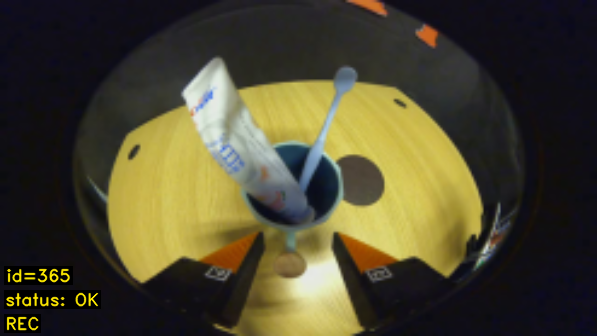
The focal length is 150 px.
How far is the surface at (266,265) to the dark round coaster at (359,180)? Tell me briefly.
Approximately 8.3 in.
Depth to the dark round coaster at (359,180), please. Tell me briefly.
Roughly 9.3 in.
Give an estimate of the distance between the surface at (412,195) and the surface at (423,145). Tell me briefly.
Just about 7.8 in.
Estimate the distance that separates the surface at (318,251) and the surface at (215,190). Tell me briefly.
Around 7.6 in, point to point.
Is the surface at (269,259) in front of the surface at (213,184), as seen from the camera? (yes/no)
Yes.
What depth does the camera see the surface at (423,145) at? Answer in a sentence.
The surface at (423,145) sits about 11.6 in away.
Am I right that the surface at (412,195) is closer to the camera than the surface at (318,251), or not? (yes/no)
No.
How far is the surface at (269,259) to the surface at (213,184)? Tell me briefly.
Somewhere around 6.4 in.
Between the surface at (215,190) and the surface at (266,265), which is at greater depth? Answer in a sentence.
The more distant is the surface at (215,190).
